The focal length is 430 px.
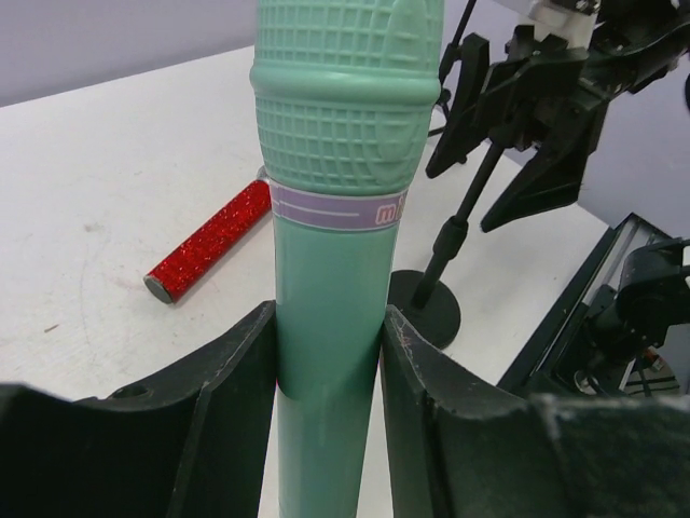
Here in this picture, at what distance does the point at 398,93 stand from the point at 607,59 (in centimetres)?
29.6

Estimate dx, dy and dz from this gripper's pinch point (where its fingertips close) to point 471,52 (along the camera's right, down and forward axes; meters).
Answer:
(0.107, -0.184, 0.183)

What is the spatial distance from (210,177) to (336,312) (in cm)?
50.3

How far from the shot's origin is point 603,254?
2.126 ft

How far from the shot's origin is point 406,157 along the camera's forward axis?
96 millimetres

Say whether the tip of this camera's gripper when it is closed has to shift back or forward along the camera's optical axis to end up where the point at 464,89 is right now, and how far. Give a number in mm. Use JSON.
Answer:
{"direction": "forward", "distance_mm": 196}

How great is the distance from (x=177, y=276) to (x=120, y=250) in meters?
0.095

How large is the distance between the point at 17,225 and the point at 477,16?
751 mm

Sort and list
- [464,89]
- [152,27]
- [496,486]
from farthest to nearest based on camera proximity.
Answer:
[152,27] > [464,89] > [496,486]

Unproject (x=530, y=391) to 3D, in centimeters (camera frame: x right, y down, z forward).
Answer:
(21.1, 14.3, 47.3)

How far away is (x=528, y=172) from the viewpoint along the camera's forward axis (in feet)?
1.042

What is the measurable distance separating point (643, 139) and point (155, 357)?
753mm

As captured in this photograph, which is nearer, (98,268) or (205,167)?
(98,268)

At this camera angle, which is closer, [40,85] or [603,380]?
[603,380]

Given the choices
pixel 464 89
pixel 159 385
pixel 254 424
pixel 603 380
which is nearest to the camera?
pixel 159 385

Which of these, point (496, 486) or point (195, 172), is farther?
point (195, 172)

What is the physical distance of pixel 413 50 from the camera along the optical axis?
8.4cm

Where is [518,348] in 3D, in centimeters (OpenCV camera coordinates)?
(20.9, 10.0, 50.4)

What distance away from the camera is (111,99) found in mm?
620

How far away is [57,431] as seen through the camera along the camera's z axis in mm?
39

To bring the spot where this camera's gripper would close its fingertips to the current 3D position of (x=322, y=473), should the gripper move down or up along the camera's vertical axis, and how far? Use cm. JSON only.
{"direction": "down", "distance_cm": 5.2}

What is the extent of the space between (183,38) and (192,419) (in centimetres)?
80.3

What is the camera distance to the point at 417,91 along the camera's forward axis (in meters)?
0.087

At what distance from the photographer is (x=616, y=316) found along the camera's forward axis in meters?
0.481

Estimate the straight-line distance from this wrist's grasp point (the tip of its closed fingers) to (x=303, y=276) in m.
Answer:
0.041

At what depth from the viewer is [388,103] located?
8.6 centimetres

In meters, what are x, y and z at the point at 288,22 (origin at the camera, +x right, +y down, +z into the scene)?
(-0.011, -0.048, 0.084)
